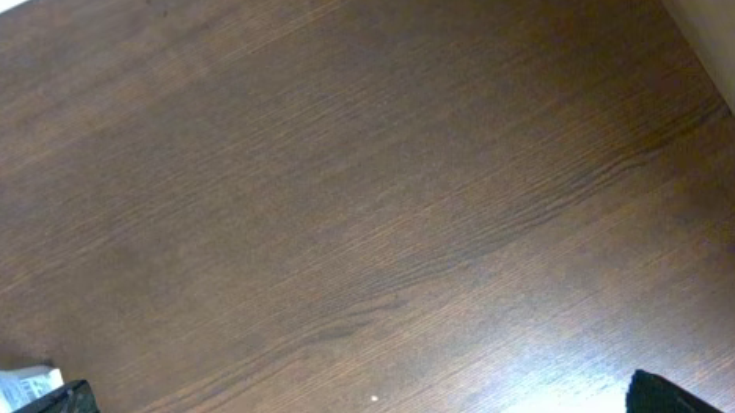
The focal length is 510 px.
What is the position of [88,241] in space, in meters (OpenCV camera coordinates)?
(-0.250, 0.031, 0.442)

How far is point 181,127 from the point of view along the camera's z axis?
0.466 m

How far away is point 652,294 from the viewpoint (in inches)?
18.77

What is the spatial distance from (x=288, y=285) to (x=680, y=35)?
45.5 cm

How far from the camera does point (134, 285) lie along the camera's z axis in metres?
0.439

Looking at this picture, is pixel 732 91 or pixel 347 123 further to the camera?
pixel 732 91

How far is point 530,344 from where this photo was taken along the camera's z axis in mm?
460

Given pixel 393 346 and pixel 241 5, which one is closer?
pixel 393 346

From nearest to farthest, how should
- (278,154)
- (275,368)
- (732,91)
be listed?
1. (275,368)
2. (278,154)
3. (732,91)

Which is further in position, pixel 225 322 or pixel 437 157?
pixel 437 157

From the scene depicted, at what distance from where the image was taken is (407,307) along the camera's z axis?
0.456 metres

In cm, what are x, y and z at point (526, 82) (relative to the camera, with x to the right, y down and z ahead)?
(15.2, -11.9, 50.0)

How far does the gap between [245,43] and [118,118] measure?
13.8 centimetres

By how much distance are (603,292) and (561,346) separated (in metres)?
0.064

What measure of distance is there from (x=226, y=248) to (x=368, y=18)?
258mm

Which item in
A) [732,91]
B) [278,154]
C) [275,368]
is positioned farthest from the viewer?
[732,91]

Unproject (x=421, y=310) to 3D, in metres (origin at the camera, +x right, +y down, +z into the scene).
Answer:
(0.048, 0.093, 0.457)

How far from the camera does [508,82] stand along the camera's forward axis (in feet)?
1.636

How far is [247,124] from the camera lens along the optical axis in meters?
0.471

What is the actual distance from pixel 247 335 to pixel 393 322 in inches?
5.10

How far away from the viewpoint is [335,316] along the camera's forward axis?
45.0 cm

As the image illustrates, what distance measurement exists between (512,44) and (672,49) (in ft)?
0.527

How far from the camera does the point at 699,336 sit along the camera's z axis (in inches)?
18.67
